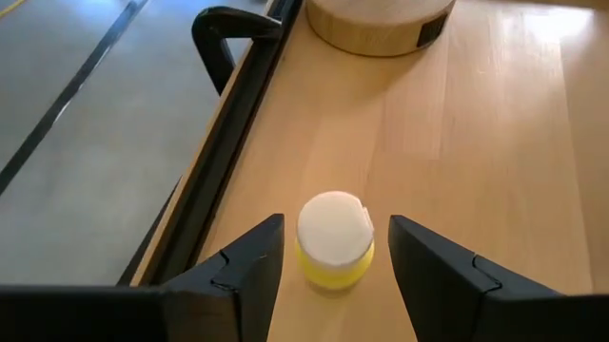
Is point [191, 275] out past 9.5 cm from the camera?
no
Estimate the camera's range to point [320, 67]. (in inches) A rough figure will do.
11 in
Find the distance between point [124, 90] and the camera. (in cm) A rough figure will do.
142 cm
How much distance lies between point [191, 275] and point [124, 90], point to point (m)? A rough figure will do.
1.64 m
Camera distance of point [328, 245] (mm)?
104 mm
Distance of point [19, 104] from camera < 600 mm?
no
